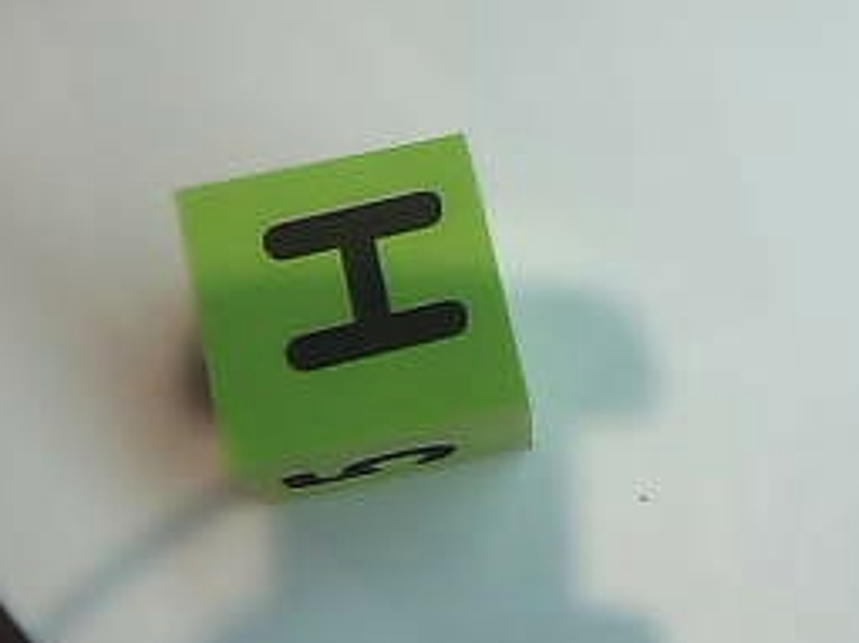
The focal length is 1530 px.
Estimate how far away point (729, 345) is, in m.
0.309
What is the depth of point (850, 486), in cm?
30.3
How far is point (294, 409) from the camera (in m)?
0.253
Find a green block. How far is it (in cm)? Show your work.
Location: (352, 291)
Endpoints: (204, 350), (504, 289)
Apparent size = √((504 − 204)² + (350 − 289)²) = 306 px
Physical size ≈ 5.1 cm
Distance from the camera = focal length × physical size ÷ apparent size = 1530 × 5.1 ÷ 306 = 25.5 cm
